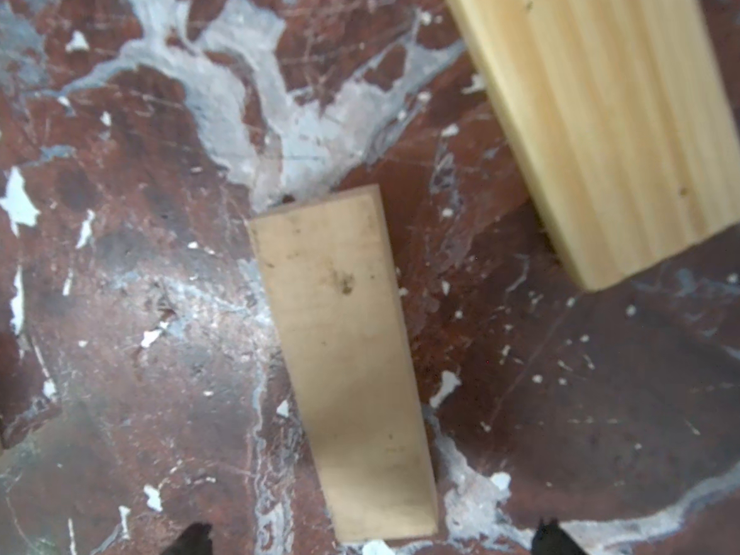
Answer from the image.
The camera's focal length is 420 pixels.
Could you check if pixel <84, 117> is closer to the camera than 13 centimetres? Yep
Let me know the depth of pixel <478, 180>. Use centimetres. 8.8
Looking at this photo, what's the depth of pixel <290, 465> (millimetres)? 114
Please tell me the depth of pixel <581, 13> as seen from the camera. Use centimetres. 6.7
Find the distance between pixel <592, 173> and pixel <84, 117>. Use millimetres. 102
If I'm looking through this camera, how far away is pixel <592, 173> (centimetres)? 7.3
